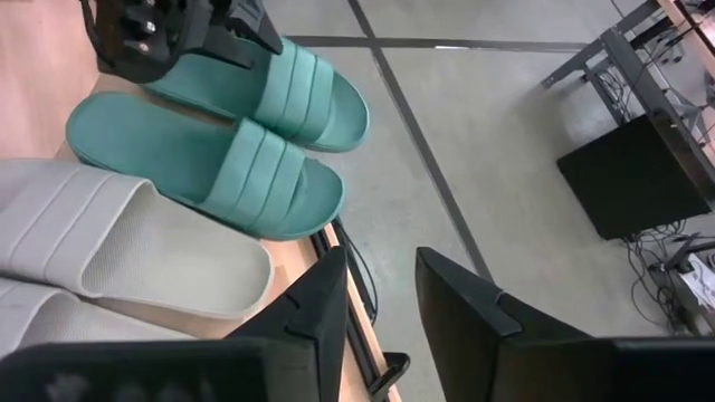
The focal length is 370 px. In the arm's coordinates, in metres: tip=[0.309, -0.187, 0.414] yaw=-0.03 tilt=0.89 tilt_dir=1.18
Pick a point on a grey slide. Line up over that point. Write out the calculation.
Grey slide: pixel (142, 250)
Spot straight below the gripper: (251, 335)
Offset right in the image ≈ -0.099 m
Offset up in the image ≈ 0.062 m
Image right, in the arm's axes = (cos(yaw), sin(yaw)) = (cos(-0.03), sin(-0.03)) = (1.000, -0.030)
Image up, in the arm's axes = (-sin(yaw), cos(yaw)) = (0.030, 1.000)
Move = offset right * image right + offset up * image up = -0.099 * (1.000, -0.030) + 0.062 * (0.030, 1.000) = (-0.097, 0.065) m
Goal = tip + move = (0.309, -0.187) + (-0.097, 0.065) = (0.212, -0.122) m
Distance to move = sqrt((-0.097)^2 + 0.065^2) = 0.117 m
Lined up before moving (within 0.02 m)? 0.117 >= 0.02, so no
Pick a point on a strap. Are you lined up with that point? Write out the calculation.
Strap: pixel (60, 213)
Spot straight below the gripper: (251, 335)
Offset right in the image ≈ -0.153 m
Offset up in the image ≈ 0.073 m
Image right, in the arm's axes = (cos(yaw), sin(yaw)) = (cos(-0.03), sin(-0.03)) = (1.000, -0.030)
Image up, in the arm's axes = (-sin(yaw), cos(yaw)) = (0.030, 1.000)
Move = offset right * image right + offset up * image up = -0.153 * (1.000, -0.030) + 0.073 * (0.030, 1.000) = (-0.151, 0.078) m
Goal = tip + move = (0.309, -0.187) + (-0.151, 0.078) = (0.158, -0.109) m
Distance to move = sqrt((-0.151)^2 + 0.078^2) = 0.170 m
Lined up (within 0.02 m)? 0.170 >= 0.02, so no
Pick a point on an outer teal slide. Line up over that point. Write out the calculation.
Outer teal slide: pixel (235, 172)
Spot straight below the gripper: (251, 335)
Offset right in the image ≈ -0.038 m
Offset up in the image ≈ 0.134 m
Image right, in the arm's axes = (cos(yaw), sin(yaw)) = (cos(-0.03), sin(-0.03)) = (1.000, -0.030)
Image up, in the arm's axes = (-sin(yaw), cos(yaw)) = (0.030, 1.000)
Move = offset right * image right + offset up * image up = -0.038 * (1.000, -0.030) + 0.134 * (0.030, 1.000) = (-0.034, 0.135) m
Goal = tip + move = (0.309, -0.187) + (-0.034, 0.135) = (0.275, -0.052) m
Distance to move = sqrt((-0.034)^2 + 0.135^2) = 0.139 m
Lined up before moving (within 0.02 m)? 0.139 >= 0.02, so no
